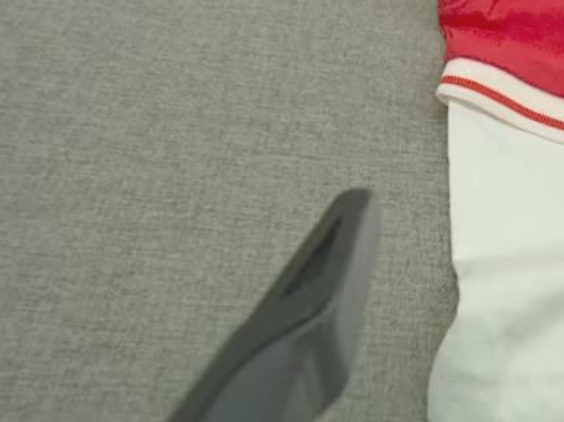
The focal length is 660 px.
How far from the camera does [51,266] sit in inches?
7.31

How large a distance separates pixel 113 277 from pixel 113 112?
0.190 ft

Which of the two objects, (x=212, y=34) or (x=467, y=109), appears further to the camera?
(x=212, y=34)

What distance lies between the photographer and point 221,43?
0.775 feet

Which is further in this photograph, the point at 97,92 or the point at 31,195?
the point at 97,92

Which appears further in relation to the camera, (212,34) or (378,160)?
(212,34)

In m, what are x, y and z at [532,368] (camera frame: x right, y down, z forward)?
(0.060, 0.040, 0.154)

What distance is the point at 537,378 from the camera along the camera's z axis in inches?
6.03

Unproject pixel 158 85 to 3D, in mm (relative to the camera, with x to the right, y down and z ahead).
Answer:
(-37, -40, 224)

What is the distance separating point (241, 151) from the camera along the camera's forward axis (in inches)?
8.06

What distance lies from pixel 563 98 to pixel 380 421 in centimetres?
12.1

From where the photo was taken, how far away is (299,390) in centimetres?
8.0

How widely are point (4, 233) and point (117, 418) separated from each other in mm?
60

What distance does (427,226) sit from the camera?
0.606 feet

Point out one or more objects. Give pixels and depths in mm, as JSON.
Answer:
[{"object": "sleeve", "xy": [559, 307], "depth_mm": 162}]

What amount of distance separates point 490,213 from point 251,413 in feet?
0.413

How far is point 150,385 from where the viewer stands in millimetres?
166

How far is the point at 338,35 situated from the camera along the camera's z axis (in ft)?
0.778
